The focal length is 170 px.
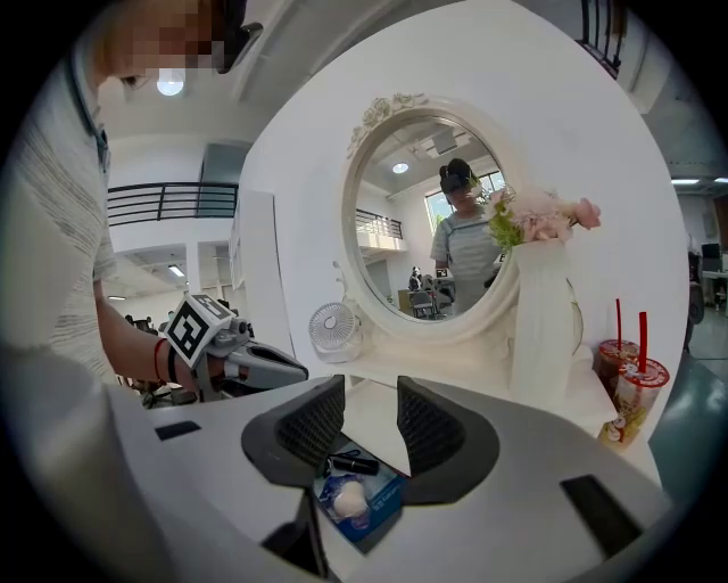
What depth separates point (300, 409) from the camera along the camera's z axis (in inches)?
2.62

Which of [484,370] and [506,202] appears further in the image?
[484,370]

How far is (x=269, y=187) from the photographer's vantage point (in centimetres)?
124.7

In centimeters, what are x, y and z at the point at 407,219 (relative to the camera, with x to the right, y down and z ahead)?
(11.3, -20.4, 45.0)

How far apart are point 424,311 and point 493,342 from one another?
0.182 meters

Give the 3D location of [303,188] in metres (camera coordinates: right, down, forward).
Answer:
(-0.353, -0.572, 0.827)

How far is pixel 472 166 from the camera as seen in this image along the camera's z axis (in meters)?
0.303

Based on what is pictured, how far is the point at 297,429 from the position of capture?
63 millimetres

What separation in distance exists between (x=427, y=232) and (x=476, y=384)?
0.366 m

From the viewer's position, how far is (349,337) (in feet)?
1.554

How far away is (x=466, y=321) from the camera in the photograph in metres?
0.327

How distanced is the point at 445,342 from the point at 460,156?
44.1 centimetres

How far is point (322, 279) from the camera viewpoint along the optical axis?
0.773 meters

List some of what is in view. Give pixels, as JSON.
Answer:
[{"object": "black tube", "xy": [355, 464]}, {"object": "round white puff", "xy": [349, 498]}]

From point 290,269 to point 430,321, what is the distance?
2.987 ft

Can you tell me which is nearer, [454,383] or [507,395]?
[507,395]

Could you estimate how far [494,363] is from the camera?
0.981 feet

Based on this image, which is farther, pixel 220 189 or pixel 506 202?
pixel 220 189
